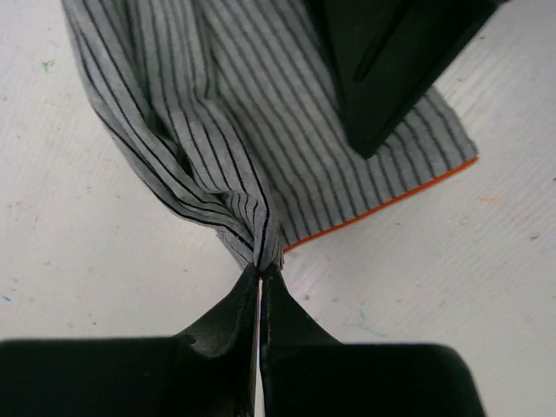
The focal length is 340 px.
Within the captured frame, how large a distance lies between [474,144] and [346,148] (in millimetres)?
62

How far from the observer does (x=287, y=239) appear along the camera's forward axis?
0.603ft

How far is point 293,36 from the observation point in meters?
0.152

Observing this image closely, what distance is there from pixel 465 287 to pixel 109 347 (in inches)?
7.60

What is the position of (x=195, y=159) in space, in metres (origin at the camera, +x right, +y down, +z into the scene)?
(-0.044, -0.026, 0.169)

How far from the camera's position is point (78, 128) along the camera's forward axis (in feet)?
0.592

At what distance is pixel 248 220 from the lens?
0.168m

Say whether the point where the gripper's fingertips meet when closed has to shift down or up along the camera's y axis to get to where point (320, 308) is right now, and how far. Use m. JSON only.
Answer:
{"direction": "down", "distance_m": 0.033}

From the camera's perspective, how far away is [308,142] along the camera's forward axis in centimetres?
16.6

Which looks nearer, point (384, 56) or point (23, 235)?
point (384, 56)

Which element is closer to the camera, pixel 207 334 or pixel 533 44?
pixel 207 334

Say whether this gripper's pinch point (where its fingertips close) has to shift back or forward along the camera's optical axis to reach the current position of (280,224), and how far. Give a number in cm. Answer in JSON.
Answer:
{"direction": "forward", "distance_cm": 2.8}

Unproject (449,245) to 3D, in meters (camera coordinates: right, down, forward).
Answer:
(0.088, 0.018, 0.178)

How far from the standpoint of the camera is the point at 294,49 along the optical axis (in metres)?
0.154

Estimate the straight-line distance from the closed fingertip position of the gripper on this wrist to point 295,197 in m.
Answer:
0.045

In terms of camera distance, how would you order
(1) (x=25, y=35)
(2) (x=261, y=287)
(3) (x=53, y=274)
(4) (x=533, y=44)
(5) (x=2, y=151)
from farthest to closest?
(3) (x=53, y=274)
(5) (x=2, y=151)
(1) (x=25, y=35)
(4) (x=533, y=44)
(2) (x=261, y=287)

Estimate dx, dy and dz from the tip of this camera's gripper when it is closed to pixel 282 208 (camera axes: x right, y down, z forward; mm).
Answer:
(8, -26, 30)

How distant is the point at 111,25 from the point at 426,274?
20.4 cm

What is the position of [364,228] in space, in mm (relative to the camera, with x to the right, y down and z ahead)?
(43, 9, 180)

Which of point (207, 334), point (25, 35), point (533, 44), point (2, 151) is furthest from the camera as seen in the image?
point (2, 151)

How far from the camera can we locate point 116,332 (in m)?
0.219

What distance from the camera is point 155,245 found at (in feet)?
0.643

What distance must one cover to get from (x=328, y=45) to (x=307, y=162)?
0.056 metres

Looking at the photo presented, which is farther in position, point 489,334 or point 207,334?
point 489,334

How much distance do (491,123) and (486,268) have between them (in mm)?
76

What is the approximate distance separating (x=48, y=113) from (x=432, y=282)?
0.228 m

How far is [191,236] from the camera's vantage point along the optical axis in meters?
0.191
